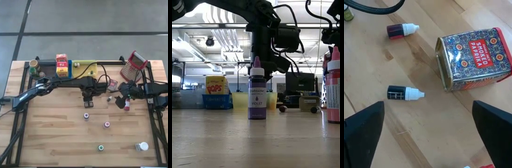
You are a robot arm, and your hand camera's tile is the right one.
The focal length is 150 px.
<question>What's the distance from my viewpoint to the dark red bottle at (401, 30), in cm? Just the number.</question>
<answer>22.3</answer>
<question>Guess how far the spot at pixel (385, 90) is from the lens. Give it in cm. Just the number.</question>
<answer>21.1</answer>
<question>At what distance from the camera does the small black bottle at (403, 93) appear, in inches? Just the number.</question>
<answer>7.7</answer>
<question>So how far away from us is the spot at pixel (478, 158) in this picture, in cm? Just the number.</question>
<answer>19.6</answer>
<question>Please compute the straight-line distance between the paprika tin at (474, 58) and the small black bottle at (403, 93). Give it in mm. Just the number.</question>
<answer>97</answer>
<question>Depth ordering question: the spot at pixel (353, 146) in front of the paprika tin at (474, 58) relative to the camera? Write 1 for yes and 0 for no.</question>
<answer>1</answer>
